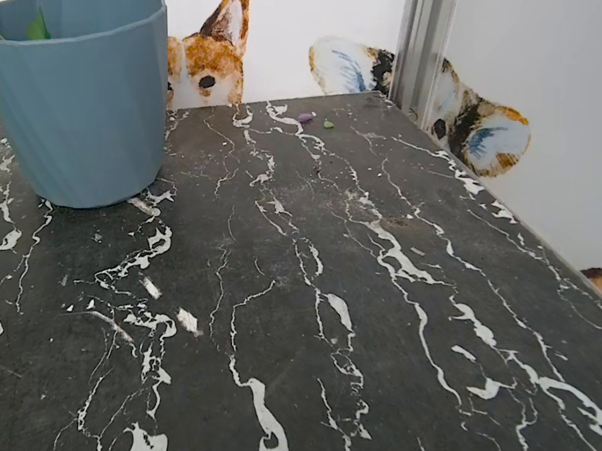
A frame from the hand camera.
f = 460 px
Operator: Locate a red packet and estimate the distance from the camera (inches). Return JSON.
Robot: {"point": null, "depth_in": null}
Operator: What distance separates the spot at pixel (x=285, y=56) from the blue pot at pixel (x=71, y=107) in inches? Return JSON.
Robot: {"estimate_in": 11.4}
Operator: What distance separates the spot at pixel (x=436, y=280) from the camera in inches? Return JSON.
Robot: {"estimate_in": 11.8}
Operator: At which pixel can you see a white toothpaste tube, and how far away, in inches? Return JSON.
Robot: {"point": null, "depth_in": null}
